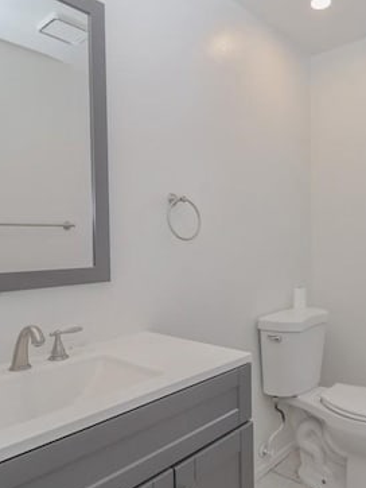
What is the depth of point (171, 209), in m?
1.60
